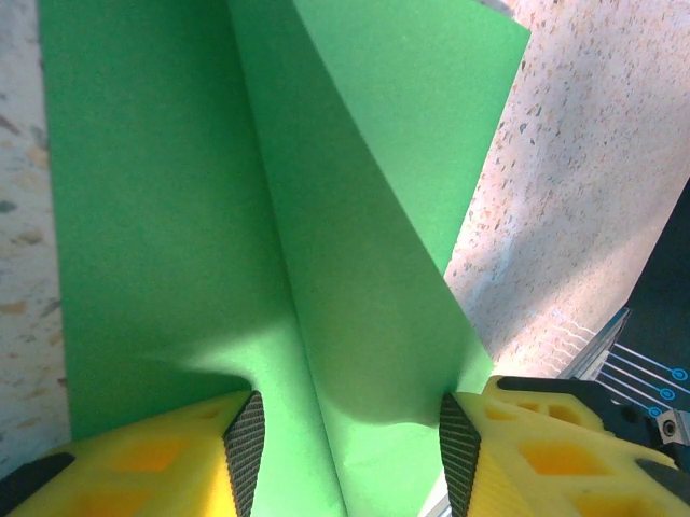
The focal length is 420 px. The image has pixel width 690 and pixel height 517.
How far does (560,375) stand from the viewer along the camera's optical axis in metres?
0.401

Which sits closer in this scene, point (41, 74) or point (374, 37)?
point (41, 74)

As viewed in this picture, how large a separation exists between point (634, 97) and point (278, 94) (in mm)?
213

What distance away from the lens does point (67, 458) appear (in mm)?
62

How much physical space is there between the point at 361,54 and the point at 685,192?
64.5 centimetres

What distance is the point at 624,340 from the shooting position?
627 mm

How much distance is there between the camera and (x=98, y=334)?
0.063m

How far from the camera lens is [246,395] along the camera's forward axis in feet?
0.275

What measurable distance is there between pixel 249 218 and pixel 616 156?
22.8cm

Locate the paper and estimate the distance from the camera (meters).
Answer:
(162, 215), 0.062 meters

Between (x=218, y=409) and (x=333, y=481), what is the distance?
0.247 ft

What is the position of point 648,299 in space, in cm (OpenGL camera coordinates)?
(43.6, -6.0, -59.7)

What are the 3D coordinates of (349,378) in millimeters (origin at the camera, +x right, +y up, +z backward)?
(1, -28, -99)

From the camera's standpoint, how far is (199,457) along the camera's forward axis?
63 mm

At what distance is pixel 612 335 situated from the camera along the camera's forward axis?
585 mm

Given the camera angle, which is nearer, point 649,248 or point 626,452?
point 626,452

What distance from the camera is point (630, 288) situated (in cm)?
51.5
